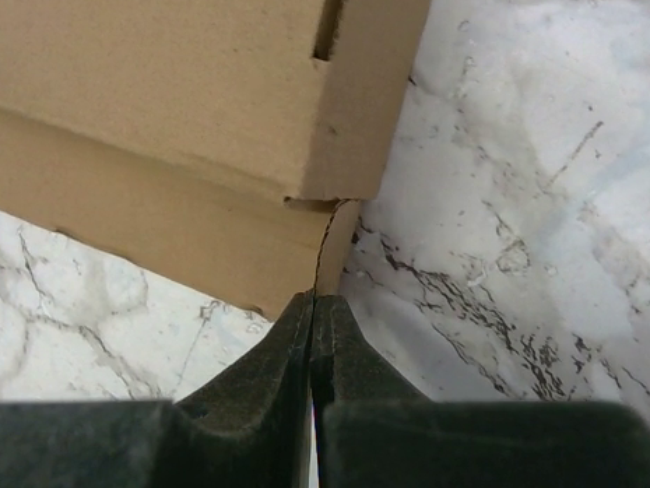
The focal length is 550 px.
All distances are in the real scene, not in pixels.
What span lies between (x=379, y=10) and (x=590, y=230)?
8.1 cm

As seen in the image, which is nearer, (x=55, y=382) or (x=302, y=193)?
(x=302, y=193)

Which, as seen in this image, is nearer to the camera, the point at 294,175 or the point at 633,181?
the point at 294,175

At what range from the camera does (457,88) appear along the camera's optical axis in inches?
6.22

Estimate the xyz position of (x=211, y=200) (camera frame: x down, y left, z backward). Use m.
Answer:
(-0.014, 0.036, -0.178)

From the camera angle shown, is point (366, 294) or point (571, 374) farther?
point (366, 294)

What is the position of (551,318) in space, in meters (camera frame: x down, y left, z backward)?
(0.021, -0.064, -0.153)

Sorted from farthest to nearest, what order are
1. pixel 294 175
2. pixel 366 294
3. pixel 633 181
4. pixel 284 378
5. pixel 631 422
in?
pixel 366 294 → pixel 633 181 → pixel 294 175 → pixel 284 378 → pixel 631 422

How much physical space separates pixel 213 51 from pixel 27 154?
11.8cm

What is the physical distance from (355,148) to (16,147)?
0.14 metres

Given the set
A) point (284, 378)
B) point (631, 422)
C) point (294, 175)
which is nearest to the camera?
point (631, 422)

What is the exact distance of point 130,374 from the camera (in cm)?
21.5

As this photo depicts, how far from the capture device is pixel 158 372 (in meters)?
0.21

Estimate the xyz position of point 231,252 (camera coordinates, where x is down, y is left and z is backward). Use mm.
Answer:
(3, 30, -178)

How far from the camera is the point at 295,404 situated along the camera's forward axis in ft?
0.25

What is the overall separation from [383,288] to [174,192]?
2.98 inches

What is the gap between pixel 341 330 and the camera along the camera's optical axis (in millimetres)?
112

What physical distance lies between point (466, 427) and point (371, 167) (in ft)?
0.41

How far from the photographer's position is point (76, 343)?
0.23m

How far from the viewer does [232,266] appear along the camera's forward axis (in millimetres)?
178

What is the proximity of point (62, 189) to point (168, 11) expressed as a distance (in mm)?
98

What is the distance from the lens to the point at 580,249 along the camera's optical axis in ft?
0.49

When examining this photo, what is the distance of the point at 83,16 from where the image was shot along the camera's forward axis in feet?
0.45
